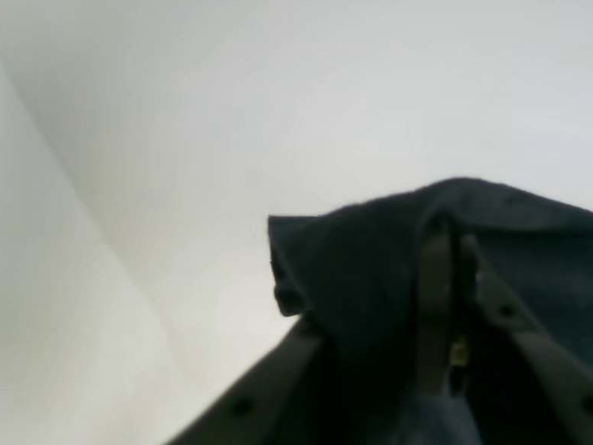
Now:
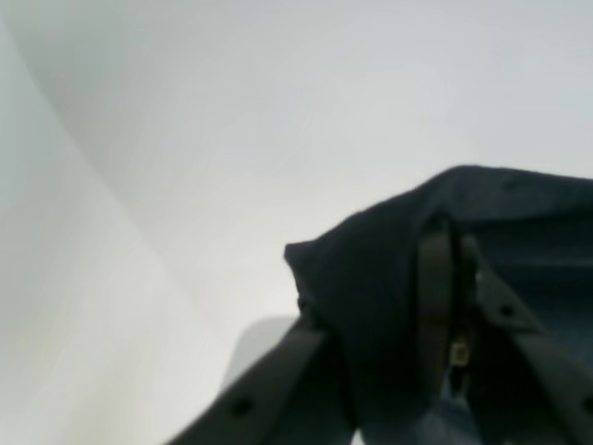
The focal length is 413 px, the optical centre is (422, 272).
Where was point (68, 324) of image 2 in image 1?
[55, 411]
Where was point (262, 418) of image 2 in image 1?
on the gripper
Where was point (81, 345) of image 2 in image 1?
[65, 431]
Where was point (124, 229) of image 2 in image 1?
[118, 314]
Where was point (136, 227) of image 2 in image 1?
[130, 311]
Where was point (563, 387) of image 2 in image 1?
on the gripper
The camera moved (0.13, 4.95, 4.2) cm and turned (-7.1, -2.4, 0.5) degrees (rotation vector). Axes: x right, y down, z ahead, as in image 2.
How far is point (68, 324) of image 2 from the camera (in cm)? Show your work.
In image 1: (55, 411)
Lens distortion: too large to triangulate
Estimated depth ~ 51.7 cm
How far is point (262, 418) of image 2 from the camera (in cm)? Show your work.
In image 1: it moves with the camera, so can't triangulate
Estimated depth ~ 6.2 cm
